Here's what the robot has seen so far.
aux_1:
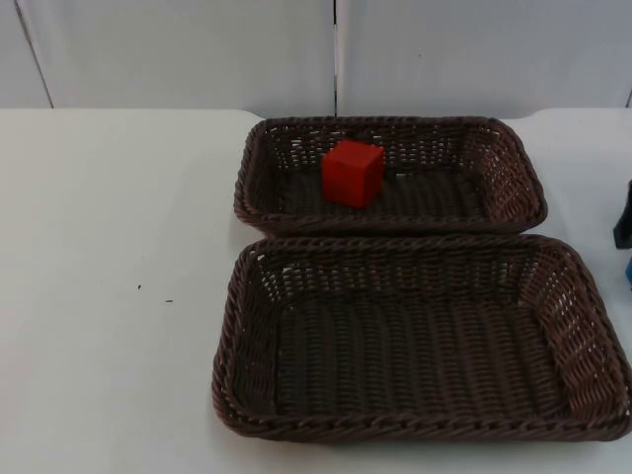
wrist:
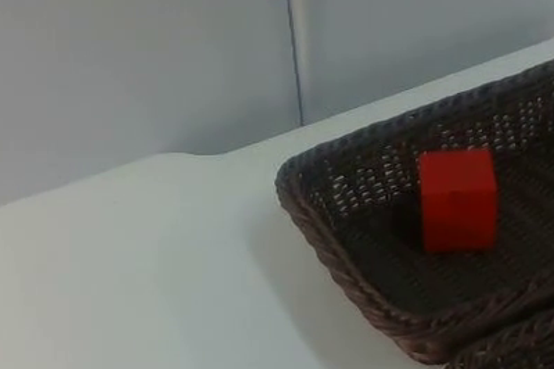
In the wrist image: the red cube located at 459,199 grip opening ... 50 millimetres
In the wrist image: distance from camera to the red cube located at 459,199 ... 557 millimetres
